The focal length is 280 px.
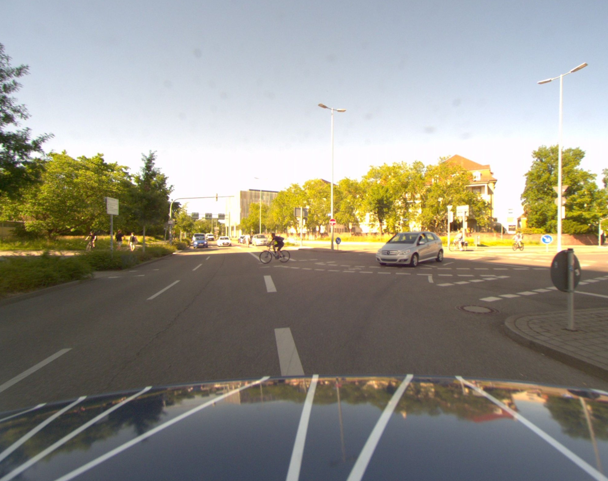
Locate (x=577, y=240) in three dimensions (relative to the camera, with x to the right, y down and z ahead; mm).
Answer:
(55433, -56, 53841)

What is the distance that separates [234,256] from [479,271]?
1645cm

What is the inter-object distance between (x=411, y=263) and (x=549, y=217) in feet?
237

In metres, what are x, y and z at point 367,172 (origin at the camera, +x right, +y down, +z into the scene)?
(16.72, -17.43, 71.04)

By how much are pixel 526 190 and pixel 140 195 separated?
8306 centimetres

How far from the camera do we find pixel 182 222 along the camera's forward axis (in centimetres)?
3979

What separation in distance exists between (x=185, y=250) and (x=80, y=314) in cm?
2586

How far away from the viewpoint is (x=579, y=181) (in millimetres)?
56904

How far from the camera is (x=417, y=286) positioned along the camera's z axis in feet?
27.7

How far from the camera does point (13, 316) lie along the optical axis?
640cm

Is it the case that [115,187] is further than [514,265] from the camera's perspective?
Yes

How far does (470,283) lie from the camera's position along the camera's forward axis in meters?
8.81

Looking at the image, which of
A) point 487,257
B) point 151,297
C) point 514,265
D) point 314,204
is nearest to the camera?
point 151,297

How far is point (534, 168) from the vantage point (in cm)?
6544

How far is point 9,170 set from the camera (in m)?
6.99

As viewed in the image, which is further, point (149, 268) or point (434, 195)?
point (434, 195)

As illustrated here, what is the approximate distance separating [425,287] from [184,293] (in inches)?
283

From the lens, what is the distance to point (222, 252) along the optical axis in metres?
27.0

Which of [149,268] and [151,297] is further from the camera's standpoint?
[149,268]

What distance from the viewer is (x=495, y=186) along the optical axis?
244 feet

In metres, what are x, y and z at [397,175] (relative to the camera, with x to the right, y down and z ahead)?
(21.07, -14.51, 61.16)

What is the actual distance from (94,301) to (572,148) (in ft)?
325

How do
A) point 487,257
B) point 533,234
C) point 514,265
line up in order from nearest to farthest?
point 514,265
point 487,257
point 533,234
